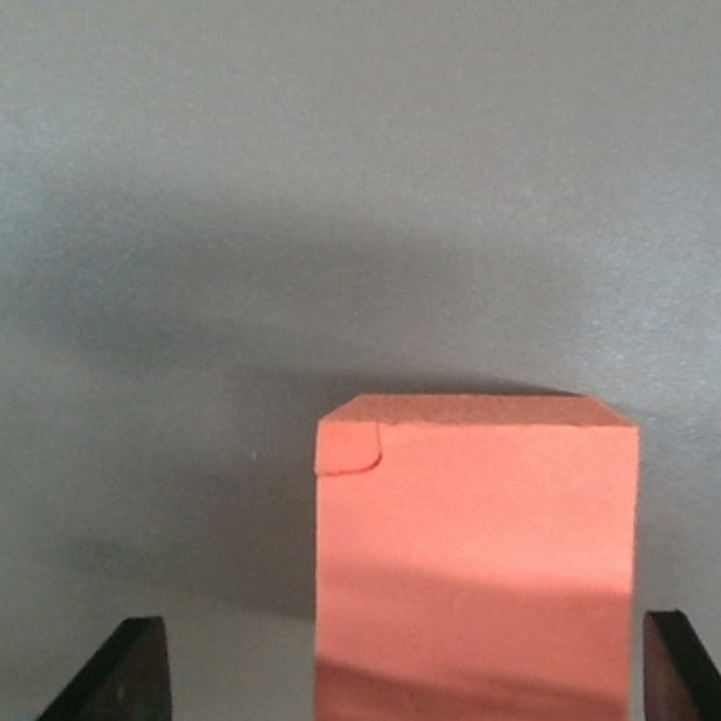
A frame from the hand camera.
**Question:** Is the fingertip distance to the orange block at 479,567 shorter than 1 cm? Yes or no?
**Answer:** No.

